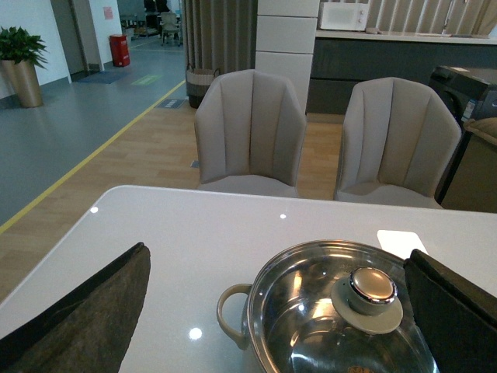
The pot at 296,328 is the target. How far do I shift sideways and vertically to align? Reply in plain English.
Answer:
The alignment correction needed for the pot at 296,328 in the end effector's frame is 0.056 meters to the right and 0.293 meters down.
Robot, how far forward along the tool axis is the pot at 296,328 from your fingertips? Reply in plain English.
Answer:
The fingertips would come level with the pot at 296,328 after a forward move of 0.186 meters.
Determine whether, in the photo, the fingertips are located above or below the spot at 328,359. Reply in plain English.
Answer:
In the photo, the fingertips are above the spot at 328,359.
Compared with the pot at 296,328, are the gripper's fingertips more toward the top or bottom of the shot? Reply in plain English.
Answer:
The gripper's fingertips are nearer the top of the shot than the pot at 296,328.
